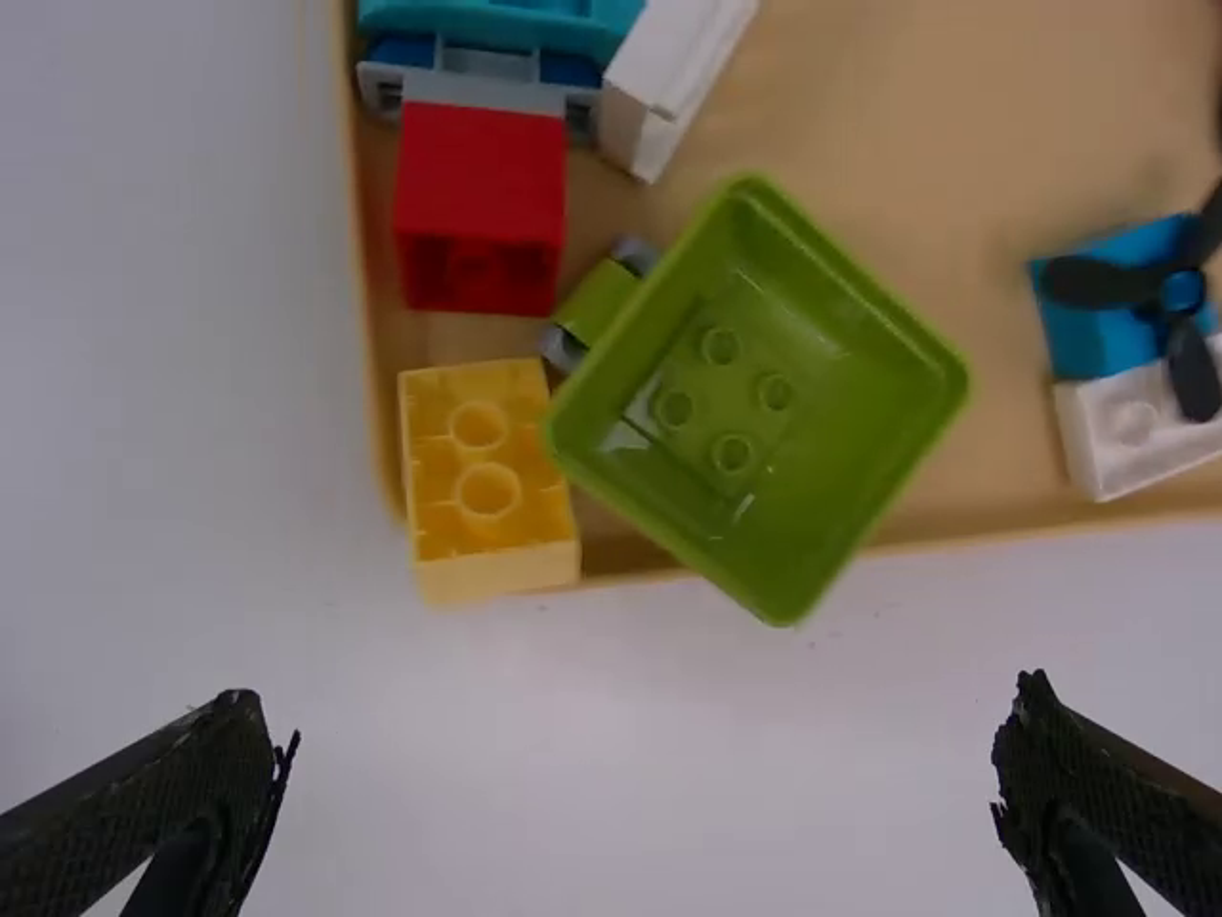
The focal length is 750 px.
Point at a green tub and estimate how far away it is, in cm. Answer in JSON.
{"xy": [755, 402], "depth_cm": 16.5}
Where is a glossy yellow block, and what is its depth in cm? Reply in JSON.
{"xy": [491, 461], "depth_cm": 15.3}
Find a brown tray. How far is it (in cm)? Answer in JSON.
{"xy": [993, 115], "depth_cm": 19.0}
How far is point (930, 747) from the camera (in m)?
0.212
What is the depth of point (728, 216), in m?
0.138
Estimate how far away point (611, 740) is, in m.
0.194
